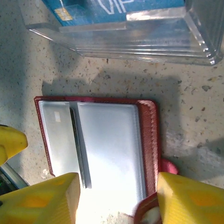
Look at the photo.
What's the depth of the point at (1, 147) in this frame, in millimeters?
147 mm.
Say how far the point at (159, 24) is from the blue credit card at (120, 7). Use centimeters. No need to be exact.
3 cm.
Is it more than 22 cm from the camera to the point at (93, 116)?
No.
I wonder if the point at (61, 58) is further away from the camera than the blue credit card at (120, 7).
Yes.
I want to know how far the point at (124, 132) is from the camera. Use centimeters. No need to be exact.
13 cm.
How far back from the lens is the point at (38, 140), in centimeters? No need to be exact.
25 cm.
